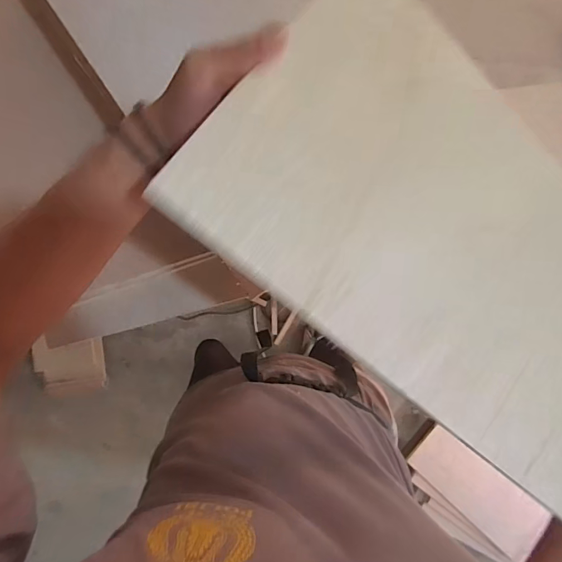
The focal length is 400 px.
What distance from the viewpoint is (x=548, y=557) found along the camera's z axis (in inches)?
16.07

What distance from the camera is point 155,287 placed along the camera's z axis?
1.906ft

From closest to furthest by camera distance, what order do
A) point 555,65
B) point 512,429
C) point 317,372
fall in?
point 512,429 < point 317,372 < point 555,65

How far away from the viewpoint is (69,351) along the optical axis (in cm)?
146.3

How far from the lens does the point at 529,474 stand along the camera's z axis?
0.35 m

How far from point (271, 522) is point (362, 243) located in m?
0.20

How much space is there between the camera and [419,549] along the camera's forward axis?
243 mm

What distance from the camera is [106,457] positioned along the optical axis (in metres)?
1.47

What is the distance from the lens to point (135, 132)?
0.31 meters

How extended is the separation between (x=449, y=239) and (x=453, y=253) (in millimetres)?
13

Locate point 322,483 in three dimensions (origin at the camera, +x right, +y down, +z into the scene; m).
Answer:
(0.032, 0.152, 0.300)

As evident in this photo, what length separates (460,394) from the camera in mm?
332

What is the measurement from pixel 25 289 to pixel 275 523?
242 mm

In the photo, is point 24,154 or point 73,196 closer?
point 73,196

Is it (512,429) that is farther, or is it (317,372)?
(317,372)

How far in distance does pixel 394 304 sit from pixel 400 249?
4.5 cm

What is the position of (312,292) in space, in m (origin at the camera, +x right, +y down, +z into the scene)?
(0.024, 0.009, 0.295)

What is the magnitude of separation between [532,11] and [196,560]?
102.7 cm

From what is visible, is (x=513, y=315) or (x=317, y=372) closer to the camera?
(x=513, y=315)

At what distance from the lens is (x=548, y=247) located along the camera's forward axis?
0.35 meters

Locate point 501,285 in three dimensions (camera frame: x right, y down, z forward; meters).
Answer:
(0.200, 0.005, 0.350)

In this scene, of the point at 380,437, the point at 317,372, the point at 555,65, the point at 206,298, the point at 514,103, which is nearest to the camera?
the point at 380,437

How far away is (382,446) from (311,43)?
387 mm
